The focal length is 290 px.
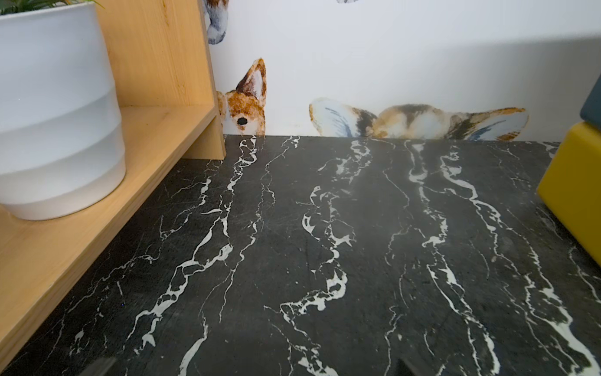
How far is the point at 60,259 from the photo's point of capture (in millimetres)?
153

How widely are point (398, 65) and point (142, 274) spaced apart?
1.318ft

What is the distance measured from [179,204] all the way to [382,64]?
1.066 feet

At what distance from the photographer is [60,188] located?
17.3 centimetres

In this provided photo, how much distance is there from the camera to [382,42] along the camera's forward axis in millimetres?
419

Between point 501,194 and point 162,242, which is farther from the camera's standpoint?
point 501,194

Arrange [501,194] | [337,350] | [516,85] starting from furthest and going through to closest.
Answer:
[516,85], [501,194], [337,350]

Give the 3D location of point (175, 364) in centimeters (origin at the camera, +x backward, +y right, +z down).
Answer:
(-18.2, -8.6, 11.3)

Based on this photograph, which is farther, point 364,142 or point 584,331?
point 364,142

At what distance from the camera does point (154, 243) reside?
27.2 centimetres

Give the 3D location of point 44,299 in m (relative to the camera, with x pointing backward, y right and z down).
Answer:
(-0.137, -0.139, 0.057)

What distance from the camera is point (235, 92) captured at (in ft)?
1.544

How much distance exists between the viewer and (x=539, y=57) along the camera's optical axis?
1.353 feet

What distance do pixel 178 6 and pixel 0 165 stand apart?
0.240 meters

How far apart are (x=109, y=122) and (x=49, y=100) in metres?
0.045

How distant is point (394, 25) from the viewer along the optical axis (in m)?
0.409

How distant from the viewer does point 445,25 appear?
1.324 feet

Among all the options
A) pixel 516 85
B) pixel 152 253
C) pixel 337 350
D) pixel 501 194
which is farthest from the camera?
pixel 516 85

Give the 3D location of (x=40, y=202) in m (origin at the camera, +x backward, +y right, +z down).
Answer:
(-0.171, -0.173, 0.009)

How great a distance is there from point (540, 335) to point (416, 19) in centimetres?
34.6

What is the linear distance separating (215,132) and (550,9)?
41.0cm

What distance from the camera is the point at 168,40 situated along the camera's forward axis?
328 mm
